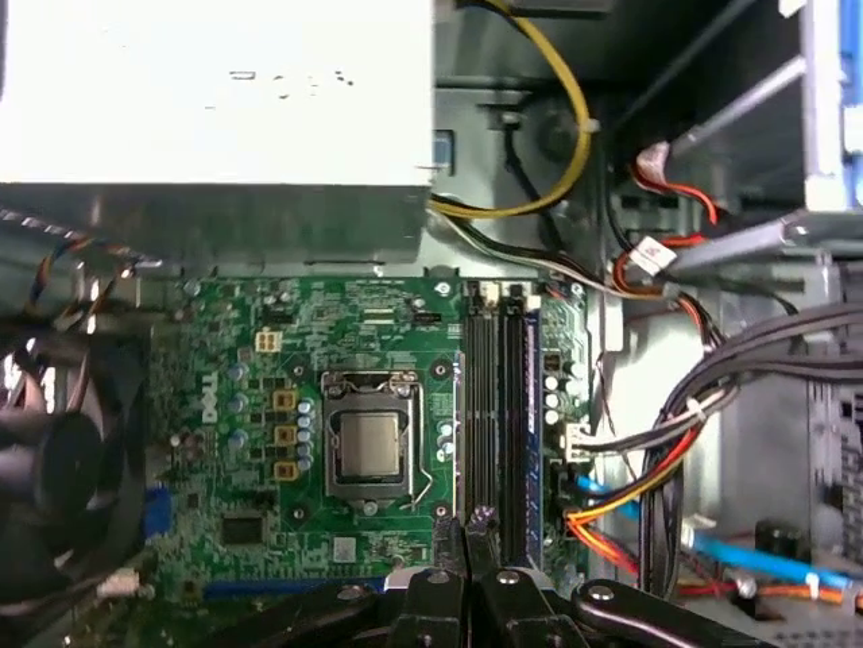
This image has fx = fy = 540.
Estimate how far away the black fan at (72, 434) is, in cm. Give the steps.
Physical size ≈ 9.3 cm
Endpoints: (72, 334), (72, 602)
Size in the image = 602 - 334 = 268 px
Distance from the camera = focal length × physical size / size in the image = 540 × 9.3 / 268 = 18.7 cm
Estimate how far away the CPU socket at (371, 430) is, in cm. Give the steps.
Physical size ≈ 6.6 cm
Endpoints: (371, 371), (371, 498)
Size in the image = 498 - 371 = 127 px
Distance from the camera = focal length × physical size / size in the image = 540 × 6.6 / 127 = 28.1 cm
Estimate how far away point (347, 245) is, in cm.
23.7
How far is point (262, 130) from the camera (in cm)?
14.3
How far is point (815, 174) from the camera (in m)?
0.149
